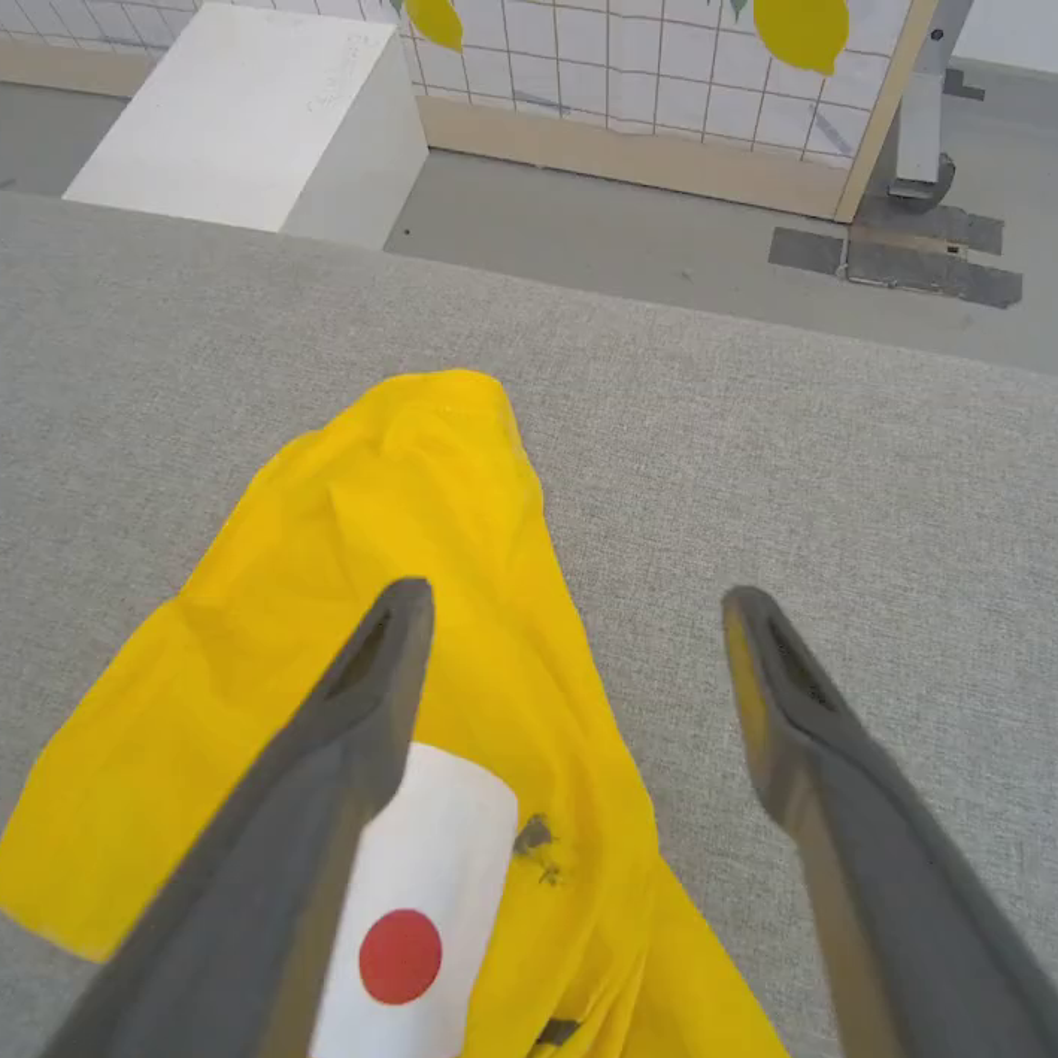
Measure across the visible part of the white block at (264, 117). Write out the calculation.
Actual size ≈ 28.5 cm
Opposite edges: (134, 96), (426, 144)
Apparent size = sqrt((426 - 134)^2 + (144 - 96)^2) = 296 px
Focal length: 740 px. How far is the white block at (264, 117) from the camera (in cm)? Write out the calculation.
Distance from the camera = focal length * actual size / apparent size = 740 * 28.5 / 296 = 71.2 cm
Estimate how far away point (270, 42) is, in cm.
70.9
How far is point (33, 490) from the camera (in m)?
0.27
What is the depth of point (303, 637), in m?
0.22
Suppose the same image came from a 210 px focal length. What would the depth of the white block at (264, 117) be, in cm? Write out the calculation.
Distance from the camera = focal length * actual size / apparent size = 210 * 28.5 / 296 = 20.2 cm
